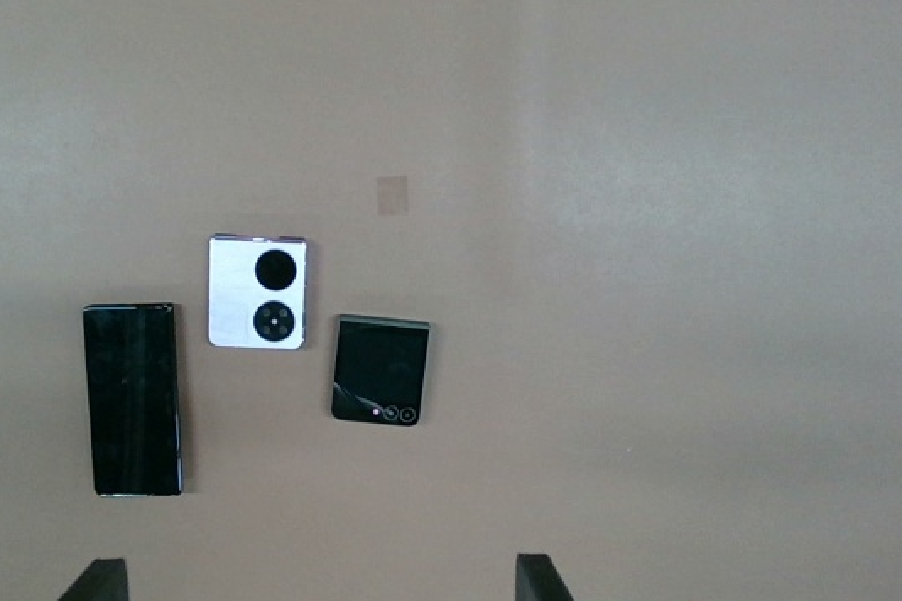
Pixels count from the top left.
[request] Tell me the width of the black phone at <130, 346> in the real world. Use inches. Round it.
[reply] 3
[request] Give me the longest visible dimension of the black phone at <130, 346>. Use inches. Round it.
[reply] 6
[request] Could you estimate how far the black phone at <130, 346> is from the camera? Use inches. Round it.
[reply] 20
